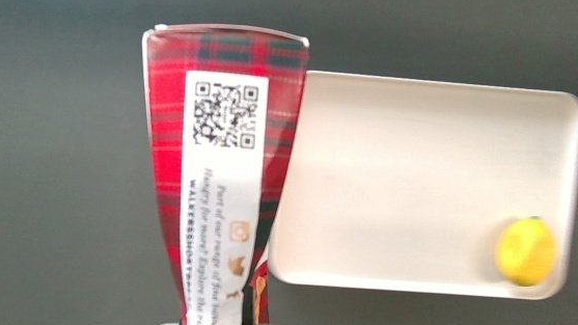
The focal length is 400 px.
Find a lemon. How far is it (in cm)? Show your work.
Pixel: (527, 251)
Endpoints: (502, 273), (551, 231)
Apparent size = sqrt((551 - 502)**2 + (273 - 231)**2) = 65 px
Real size ~ 7.5 cm
Depth = focal length * real size / apparent size = 400 * 7.5 / 65 = 46.2 cm
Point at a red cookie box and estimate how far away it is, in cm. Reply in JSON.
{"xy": [220, 189], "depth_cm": 9.7}
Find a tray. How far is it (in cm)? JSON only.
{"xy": [412, 180], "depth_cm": 50.8}
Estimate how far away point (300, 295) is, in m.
0.513
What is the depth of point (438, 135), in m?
0.506
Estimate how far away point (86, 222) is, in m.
0.503
